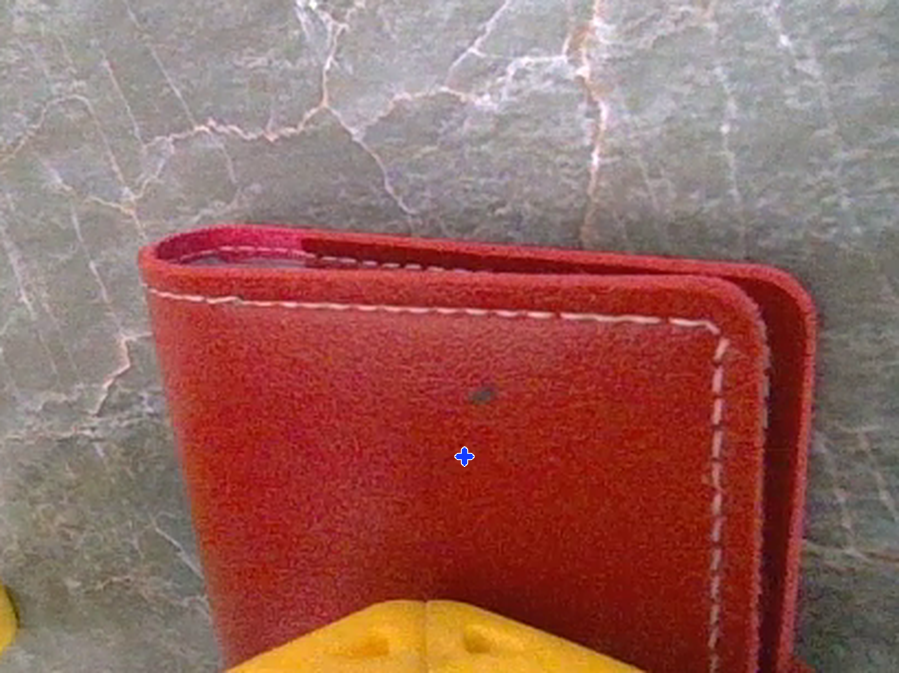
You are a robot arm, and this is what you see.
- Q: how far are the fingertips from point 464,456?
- About 22 mm
